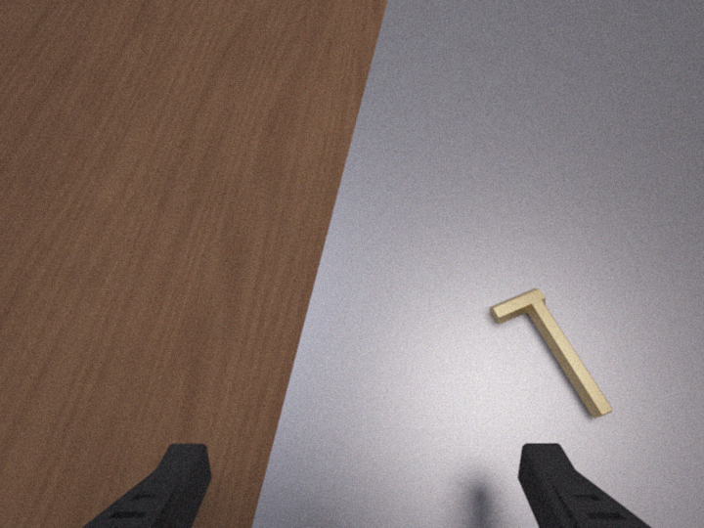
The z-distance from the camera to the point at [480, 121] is 20 centimeters.
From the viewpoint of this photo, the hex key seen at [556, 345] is 15 centimeters away.
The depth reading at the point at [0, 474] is 15 centimeters.
